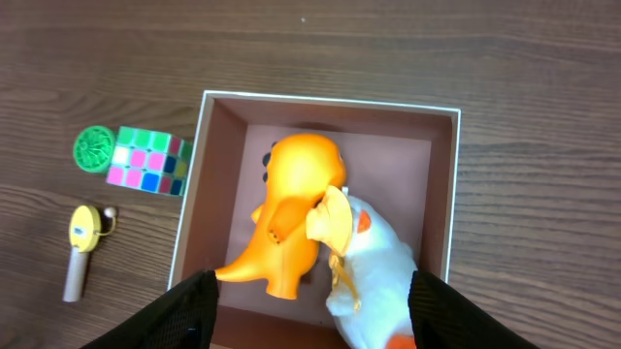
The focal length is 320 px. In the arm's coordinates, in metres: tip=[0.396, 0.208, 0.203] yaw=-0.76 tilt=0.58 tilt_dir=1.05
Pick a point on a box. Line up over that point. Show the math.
Box: at (398, 139)
Where the gripper would land: (338, 245)
Error right in the picture ≈ 0.054 m
Error up in the picture ≈ 0.096 m
Picture right, in the arm's axes = (cos(yaw), sin(yaw)) = (cos(-0.76), sin(-0.76)) = (0.725, -0.689)
Picture up, in the arm's axes = (-sin(yaw), cos(yaw)) = (0.689, 0.725)
Move = error right × picture right + error up × picture up = 0.054 × (0.725, -0.689) + 0.096 × (0.689, 0.725) = (0.105, 0.032) m
Goal = tip + move = (0.396, 0.208) + (0.105, 0.032) = (0.501, 0.240) m
Length of the move = √(0.105² + 0.032²) = 0.110 m
Lined up to begin with (within 0.02 m)? 0.110 ≥ 0.02, so no
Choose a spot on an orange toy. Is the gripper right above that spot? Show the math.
Orange toy: at (277, 260)
Where the gripper would land: (338, 245)
Error right in the picture ≈ -0.049 m
Error up in the picture ≈ -0.014 m
Picture right, in the arm's axes = (cos(yaw), sin(yaw)) = (cos(-0.76), sin(-0.76)) = (0.725, -0.689)
Picture up, in the arm's axes = (-sin(yaw), cos(yaw)) = (0.689, 0.725)
Move = error right × picture right + error up × picture up = -0.049 × (0.725, -0.689) + (-0.014) × (0.689, 0.725) = (-0.045, 0.024) m
Goal = tip + move = (0.396, 0.208) + (-0.045, 0.024) = (0.351, 0.232) m
Length of the move = √((-0.045)² + 0.024²) = 0.051 m
Lined up (within 0.02 m)? 0.051 ≥ 0.02, so no
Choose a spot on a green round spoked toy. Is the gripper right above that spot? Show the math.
Green round spoked toy: at (93, 145)
Where the gripper would land: (338, 245)
Error right in the picture ≈ -0.270 m
Error up in the picture ≈ 0.097 m
Picture right, in the arm's axes = (cos(yaw), sin(yaw)) = (cos(-0.76), sin(-0.76)) = (0.725, -0.689)
Picture up, in the arm's axes = (-sin(yaw), cos(yaw)) = (0.689, 0.725)
Move = error right × picture right + error up × picture up = -0.270 × (0.725, -0.689) + 0.097 × (0.689, 0.725) = (-0.129, 0.256) m
Goal = tip + move = (0.396, 0.208) + (-0.129, 0.256) = (0.267, 0.464) m
Length of the move = √((-0.129)² + 0.256²) = 0.287 m
Lined up (within 0.02 m)? 0.287 ≥ 0.02, so no
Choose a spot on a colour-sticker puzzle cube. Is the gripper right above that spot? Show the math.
Colour-sticker puzzle cube: at (151, 156)
Where the gripper would land: (338, 245)
Error right in the picture ≈ -0.171 m
Error up in the picture ≈ 0.076 m
Picture right, in the arm's axes = (cos(yaw), sin(yaw)) = (cos(-0.76), sin(-0.76)) = (0.725, -0.689)
Picture up, in the arm's axes = (-sin(yaw), cos(yaw)) = (0.689, 0.725)
Move = error right × picture right + error up × picture up = -0.171 × (0.725, -0.689) + 0.076 × (0.689, 0.725) = (-0.072, 0.173) m
Goal = tip + move = (0.396, 0.208) + (-0.072, 0.173) = (0.324, 0.381) m
Length of the move = √((-0.072)² + 0.173²) = 0.187 m
Lined up (within 0.02 m)? 0.187 ≥ 0.02, so no
